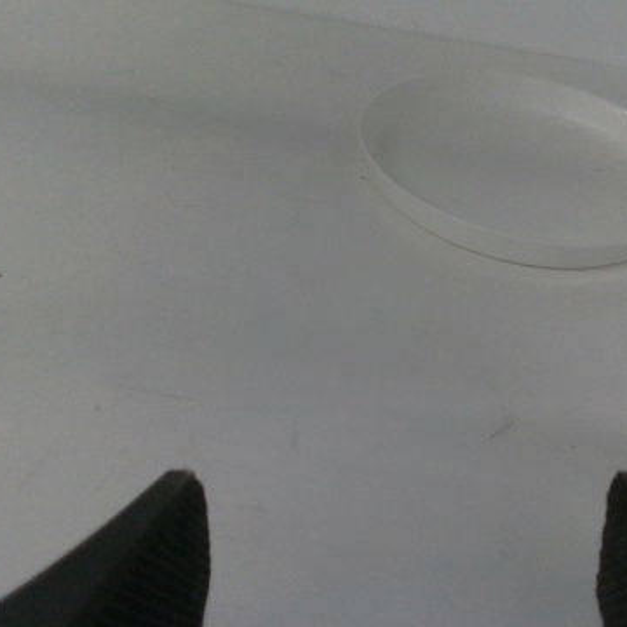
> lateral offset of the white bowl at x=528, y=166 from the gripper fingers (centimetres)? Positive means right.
8.3
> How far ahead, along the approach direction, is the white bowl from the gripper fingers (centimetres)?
34.9
